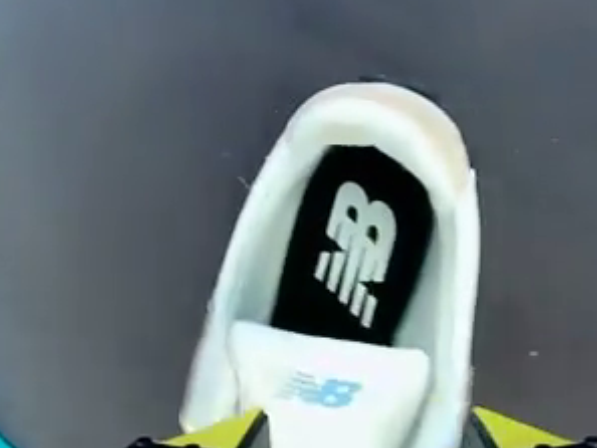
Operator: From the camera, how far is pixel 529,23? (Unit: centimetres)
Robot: 20.5 cm
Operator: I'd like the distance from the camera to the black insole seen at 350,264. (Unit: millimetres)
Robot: 181 mm
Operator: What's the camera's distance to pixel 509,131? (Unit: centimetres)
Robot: 20.7 cm
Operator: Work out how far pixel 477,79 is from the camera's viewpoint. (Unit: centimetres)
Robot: 21.1 cm
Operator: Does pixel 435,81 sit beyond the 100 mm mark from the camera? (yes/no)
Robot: Yes
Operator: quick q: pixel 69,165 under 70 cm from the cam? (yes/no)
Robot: Yes
